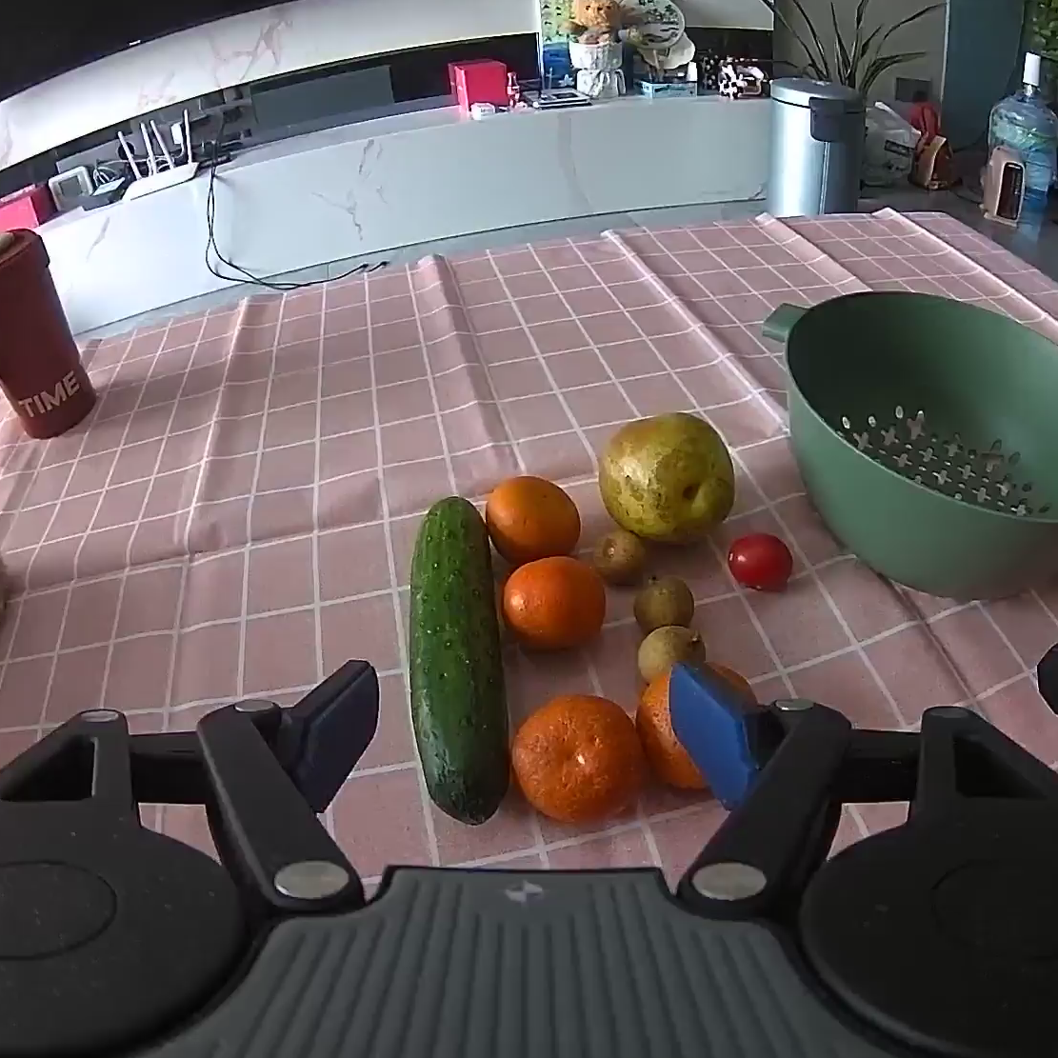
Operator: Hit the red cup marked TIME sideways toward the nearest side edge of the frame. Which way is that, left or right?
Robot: left
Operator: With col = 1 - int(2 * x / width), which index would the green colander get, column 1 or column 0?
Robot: column 0
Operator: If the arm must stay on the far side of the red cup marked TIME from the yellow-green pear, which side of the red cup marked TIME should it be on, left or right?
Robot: left
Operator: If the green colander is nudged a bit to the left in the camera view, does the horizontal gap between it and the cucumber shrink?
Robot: yes
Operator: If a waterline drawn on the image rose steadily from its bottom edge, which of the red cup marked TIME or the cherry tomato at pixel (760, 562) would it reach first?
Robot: the cherry tomato
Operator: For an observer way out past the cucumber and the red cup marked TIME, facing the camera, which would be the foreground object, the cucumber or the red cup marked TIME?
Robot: the red cup marked TIME
